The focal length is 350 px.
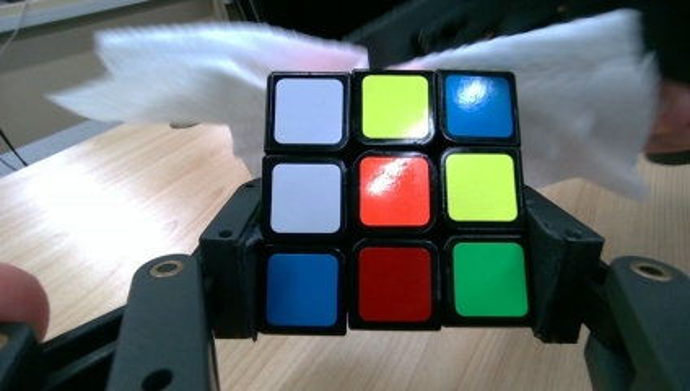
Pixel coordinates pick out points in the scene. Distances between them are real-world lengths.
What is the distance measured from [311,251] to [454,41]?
10.6cm

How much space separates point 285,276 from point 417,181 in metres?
0.037

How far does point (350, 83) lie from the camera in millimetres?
86

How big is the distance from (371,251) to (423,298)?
0.015m

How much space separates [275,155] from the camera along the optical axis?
84mm

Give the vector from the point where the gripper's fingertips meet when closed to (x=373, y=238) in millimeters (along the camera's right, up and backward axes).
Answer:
(-3, -8, 32)

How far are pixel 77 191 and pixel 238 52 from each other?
31.2 centimetres

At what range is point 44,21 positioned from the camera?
46.66 inches

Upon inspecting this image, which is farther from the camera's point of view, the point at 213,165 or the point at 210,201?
the point at 213,165

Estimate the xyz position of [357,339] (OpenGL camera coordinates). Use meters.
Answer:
(0.007, -0.076, -0.186)

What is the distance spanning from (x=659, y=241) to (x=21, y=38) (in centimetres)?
166.0

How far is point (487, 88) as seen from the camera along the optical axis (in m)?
0.085

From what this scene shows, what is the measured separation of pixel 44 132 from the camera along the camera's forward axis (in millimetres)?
1264

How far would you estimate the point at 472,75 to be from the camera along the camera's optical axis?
0.280 feet

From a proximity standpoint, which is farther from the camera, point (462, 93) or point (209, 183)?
point (209, 183)

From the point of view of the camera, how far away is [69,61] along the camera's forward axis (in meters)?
1.270

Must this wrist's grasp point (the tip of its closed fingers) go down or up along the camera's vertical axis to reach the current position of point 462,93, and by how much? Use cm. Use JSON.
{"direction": "up", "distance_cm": 2.6}

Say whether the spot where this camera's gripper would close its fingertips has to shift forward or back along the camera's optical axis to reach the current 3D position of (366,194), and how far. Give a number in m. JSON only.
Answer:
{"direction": "back", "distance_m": 0.031}

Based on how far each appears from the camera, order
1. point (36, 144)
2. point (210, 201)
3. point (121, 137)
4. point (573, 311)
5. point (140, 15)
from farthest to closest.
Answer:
point (140, 15) > point (36, 144) > point (121, 137) > point (210, 201) > point (573, 311)

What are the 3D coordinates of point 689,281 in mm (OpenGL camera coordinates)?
(61, -15, -62)

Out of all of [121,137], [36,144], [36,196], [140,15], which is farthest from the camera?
[140,15]

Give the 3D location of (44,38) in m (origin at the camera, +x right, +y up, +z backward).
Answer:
(-1.027, 0.538, -1.202)

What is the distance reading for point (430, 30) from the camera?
13.4 cm

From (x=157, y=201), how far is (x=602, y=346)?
0.323 metres

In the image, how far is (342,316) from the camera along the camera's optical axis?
77 millimetres

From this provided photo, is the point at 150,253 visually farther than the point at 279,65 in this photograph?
Yes

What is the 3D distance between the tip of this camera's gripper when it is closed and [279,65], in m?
0.058
